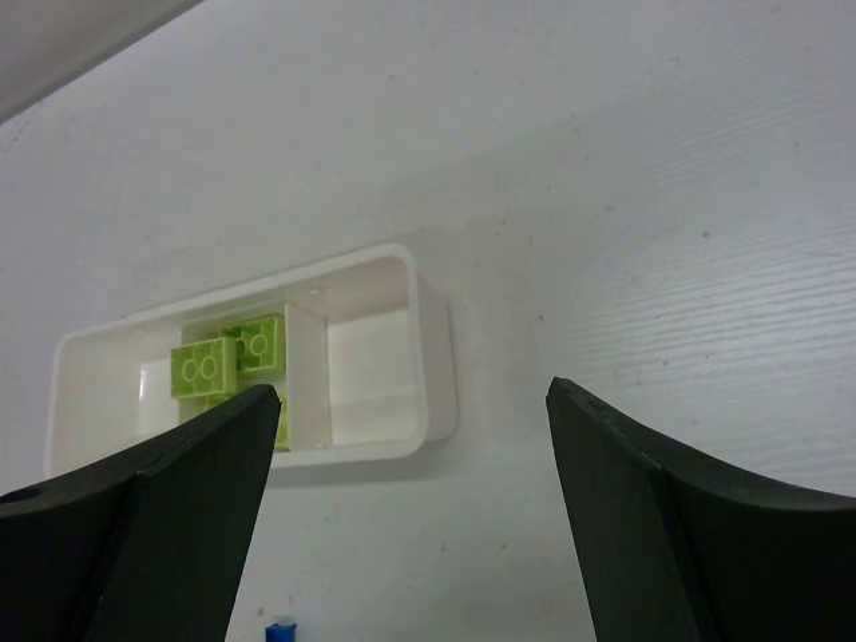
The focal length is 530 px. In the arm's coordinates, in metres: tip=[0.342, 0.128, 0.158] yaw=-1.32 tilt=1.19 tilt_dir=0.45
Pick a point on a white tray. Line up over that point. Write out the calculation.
White tray: at (367, 384)
Going straight down, the gripper lands at: (539, 427)
Gap right in the picture: about -0.098 m
Gap up in the picture: about 0.029 m
Picture right, in the arm's axes = (cos(yaw), sin(yaw)) = (cos(-1.32), sin(-1.32)) = (0.248, -0.969)
Picture up, in the arm's axes = (-sin(yaw), cos(yaw)) = (0.969, 0.248)
Move = gap right * picture right + gap up * picture up = -0.098 * (0.248, -0.969) + 0.029 * (0.969, 0.248) = (0.004, 0.102) m
Goal = tip + move = (0.342, 0.128) + (0.004, 0.102) = (0.346, 0.230) m
Length of the move = sqrt(0.004^2 + 0.102^2) = 0.102 m
Lined up before moving (within 0.02 m)? 0.102 >= 0.02, so no
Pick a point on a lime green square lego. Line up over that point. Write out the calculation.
Lime green square lego: at (203, 371)
Going straight down, the gripper lands at: (539, 427)
Gap right in the picture: about -0.180 m
Gap up in the picture: about 0.037 m
Picture right, in the arm's axes = (cos(yaw), sin(yaw)) = (cos(-1.32), sin(-1.32)) = (0.248, -0.969)
Picture up, in the arm's axes = (-sin(yaw), cos(yaw)) = (0.969, 0.248)
Move = gap right * picture right + gap up * picture up = -0.180 * (0.248, -0.969) + 0.037 * (0.969, 0.248) = (-0.009, 0.184) m
Goal = tip + move = (0.342, 0.128) + (-0.009, 0.184) = (0.333, 0.312) m
Length of the move = sqrt((-0.009)^2 + 0.184^2) = 0.184 m
Lined up before moving (within 0.02 m)? 0.184 >= 0.02, so no
